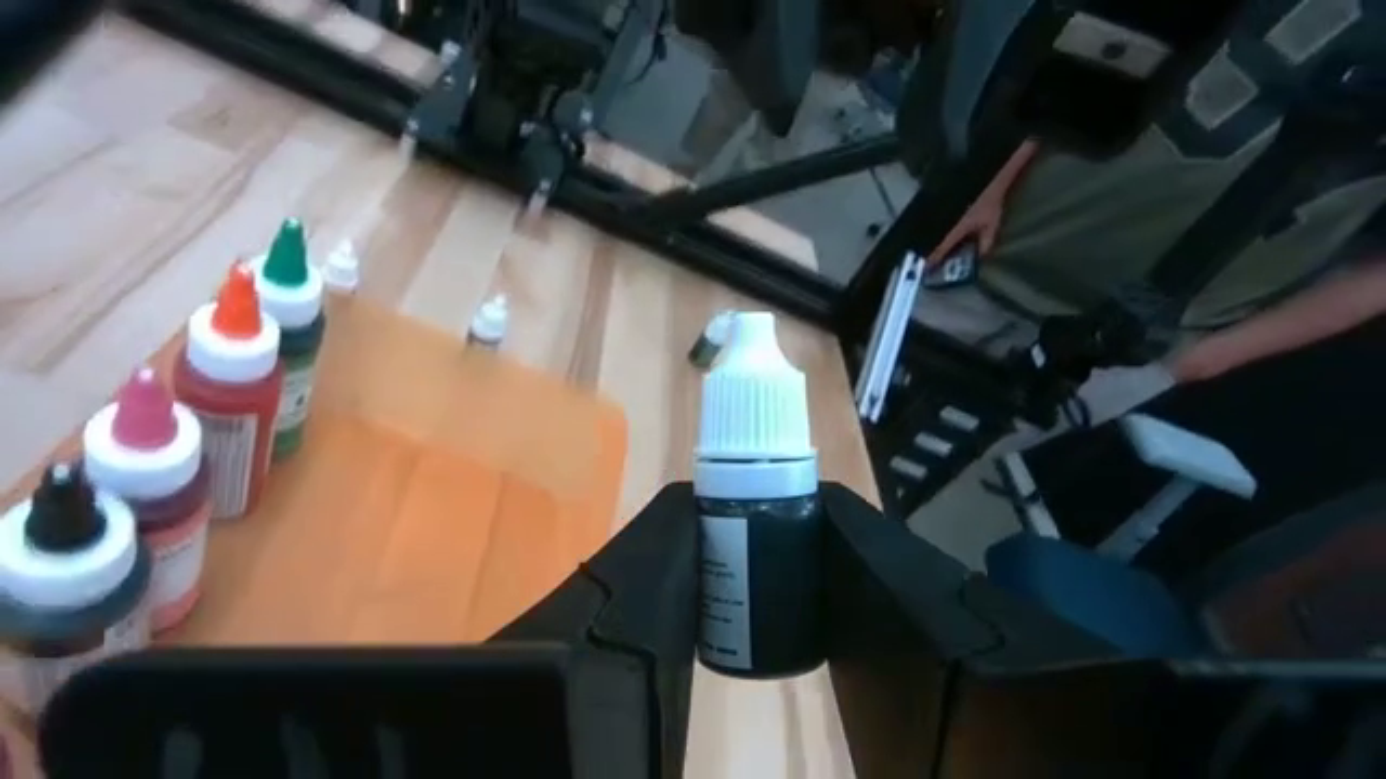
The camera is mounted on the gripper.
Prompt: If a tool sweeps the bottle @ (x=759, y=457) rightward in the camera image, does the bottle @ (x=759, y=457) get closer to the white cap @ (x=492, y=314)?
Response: no

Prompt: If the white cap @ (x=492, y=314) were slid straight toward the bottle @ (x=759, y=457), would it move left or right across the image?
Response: right

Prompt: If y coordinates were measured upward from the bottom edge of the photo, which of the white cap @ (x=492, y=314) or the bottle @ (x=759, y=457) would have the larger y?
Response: the white cap

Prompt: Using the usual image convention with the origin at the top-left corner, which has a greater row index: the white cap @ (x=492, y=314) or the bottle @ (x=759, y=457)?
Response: the bottle

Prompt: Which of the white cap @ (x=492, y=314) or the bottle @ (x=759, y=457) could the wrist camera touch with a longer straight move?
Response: the white cap

